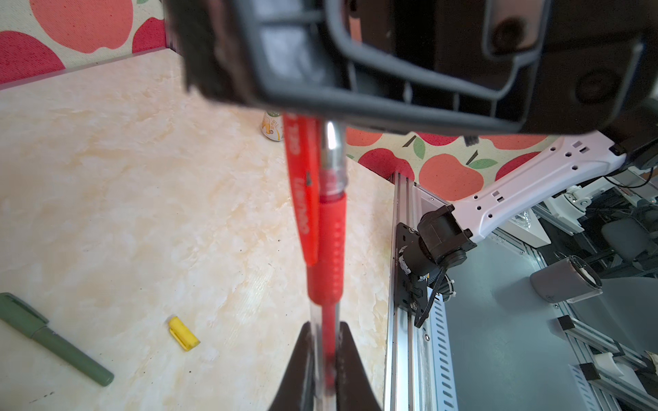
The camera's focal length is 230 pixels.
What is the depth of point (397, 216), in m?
0.581
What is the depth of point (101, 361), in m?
0.232
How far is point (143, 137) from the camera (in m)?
0.411
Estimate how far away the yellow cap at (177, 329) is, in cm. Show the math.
Real size ~ 4.2 cm
Edge pixels: (169, 319), (193, 347)
Size in pixels = sqrt((193 - 169)**2 + (347 - 319)**2) = 37 px
Distance = focal length * real size / size in pixels = 230 * 4.2 / 37 = 26.1 cm
